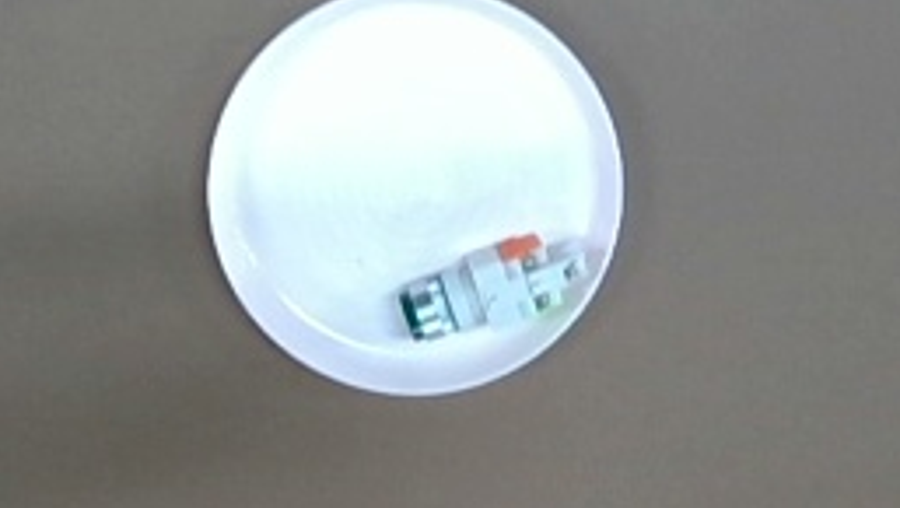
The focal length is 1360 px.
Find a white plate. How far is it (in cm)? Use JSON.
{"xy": [414, 124], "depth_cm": 61.2}
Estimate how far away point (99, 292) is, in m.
0.626
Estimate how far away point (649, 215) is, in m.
0.625
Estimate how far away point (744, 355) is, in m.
0.636
